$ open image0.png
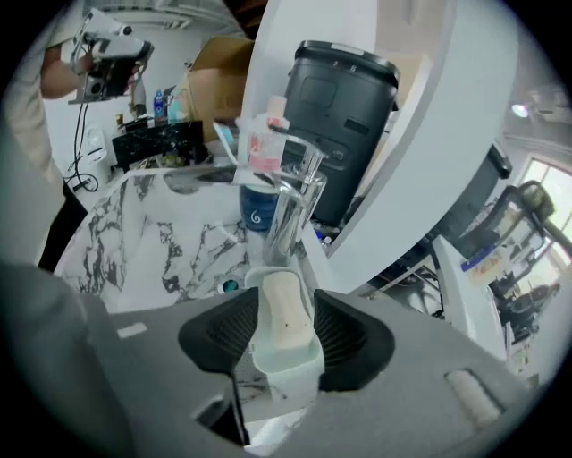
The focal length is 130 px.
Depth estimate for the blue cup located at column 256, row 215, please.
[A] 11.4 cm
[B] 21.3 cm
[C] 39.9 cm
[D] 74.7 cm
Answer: B
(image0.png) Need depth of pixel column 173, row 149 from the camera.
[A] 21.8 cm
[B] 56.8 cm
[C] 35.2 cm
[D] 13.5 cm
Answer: B
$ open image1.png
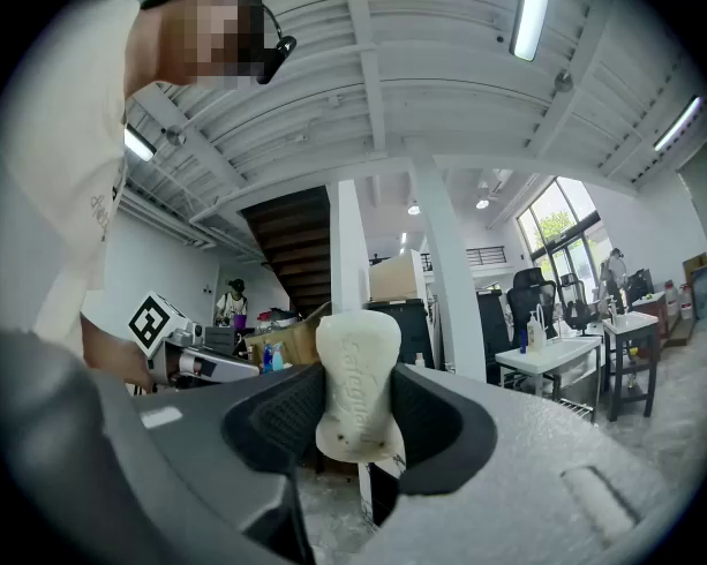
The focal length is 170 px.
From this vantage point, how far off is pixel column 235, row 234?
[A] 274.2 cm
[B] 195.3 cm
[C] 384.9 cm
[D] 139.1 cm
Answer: A
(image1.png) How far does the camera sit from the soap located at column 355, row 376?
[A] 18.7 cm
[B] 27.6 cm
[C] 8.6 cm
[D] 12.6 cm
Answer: C
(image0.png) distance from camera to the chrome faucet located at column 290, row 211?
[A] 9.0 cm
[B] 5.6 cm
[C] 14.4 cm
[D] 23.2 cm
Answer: C
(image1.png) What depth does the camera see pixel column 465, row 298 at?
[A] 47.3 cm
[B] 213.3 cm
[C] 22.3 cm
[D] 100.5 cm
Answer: D
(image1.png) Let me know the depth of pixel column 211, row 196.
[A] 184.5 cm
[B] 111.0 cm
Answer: A
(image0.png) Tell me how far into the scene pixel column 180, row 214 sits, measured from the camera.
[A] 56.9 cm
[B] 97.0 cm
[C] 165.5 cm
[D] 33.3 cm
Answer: D
